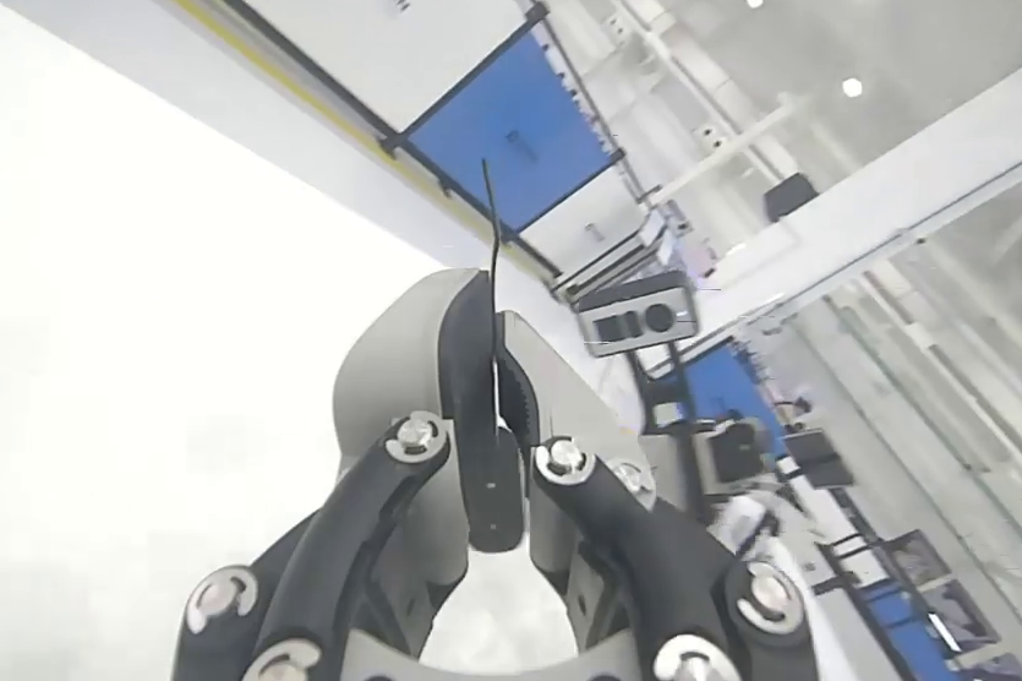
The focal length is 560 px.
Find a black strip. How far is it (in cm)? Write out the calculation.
Position in the image: (535, 14)
Opposite edges: (394, 149), (545, 6)
Apparent span = √((545 − 394)² + (149 − 6)²) = 208 px
Physical span ≈ 96.5 cm
Depth = focal length × physical span ÷ apparent span = 560 × 96.5 ÷ 208 = 259.8 cm
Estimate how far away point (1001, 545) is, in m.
4.21
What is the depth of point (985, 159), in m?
2.95
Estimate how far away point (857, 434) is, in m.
4.67
